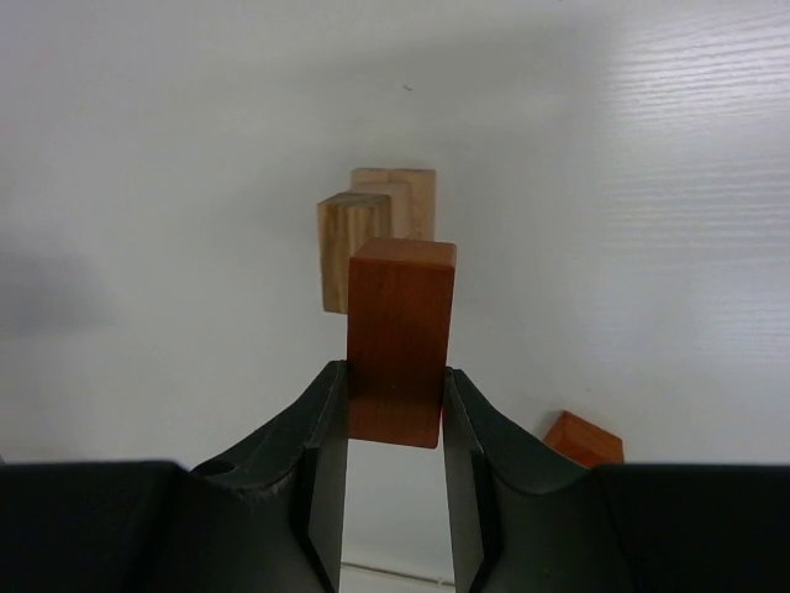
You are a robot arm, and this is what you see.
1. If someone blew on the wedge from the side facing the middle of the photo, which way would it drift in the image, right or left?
right
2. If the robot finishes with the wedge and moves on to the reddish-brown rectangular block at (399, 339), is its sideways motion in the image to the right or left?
left
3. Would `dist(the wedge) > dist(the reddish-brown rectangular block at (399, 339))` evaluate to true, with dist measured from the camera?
yes
